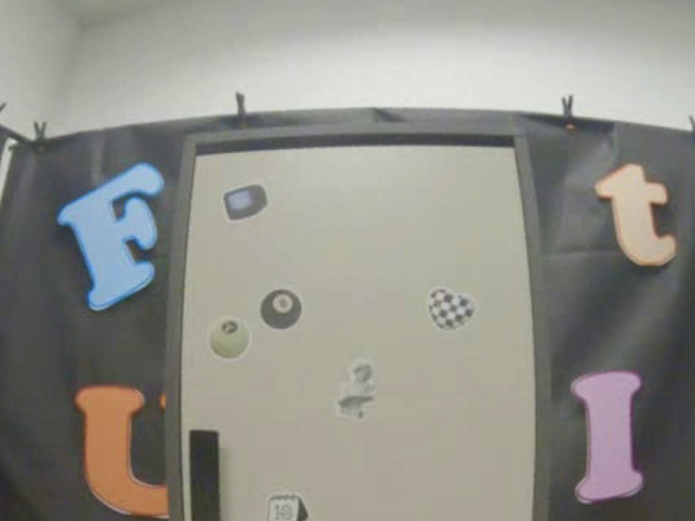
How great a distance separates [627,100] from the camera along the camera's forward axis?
146.5 cm

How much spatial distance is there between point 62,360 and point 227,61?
1.370 meters

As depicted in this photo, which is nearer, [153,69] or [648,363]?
[648,363]

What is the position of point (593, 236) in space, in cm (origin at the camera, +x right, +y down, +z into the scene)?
(57.6, -8.1, 114.3)

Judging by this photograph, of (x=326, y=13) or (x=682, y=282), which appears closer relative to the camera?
(x=682, y=282)

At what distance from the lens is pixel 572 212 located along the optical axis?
3.852 feet

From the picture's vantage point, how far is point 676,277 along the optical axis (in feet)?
3.493

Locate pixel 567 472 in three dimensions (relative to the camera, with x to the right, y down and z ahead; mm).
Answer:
(487, 514, 982)

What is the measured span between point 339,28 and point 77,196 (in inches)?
46.46

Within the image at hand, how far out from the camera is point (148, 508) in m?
0.930

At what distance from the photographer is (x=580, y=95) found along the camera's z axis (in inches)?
58.96

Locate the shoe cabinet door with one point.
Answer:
(360, 427)

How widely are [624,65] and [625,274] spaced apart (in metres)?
0.982

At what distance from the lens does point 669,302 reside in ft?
3.428

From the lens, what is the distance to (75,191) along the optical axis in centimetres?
126.9

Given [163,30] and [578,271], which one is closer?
[578,271]

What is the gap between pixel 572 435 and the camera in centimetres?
100.9

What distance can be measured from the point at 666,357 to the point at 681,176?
0.536m
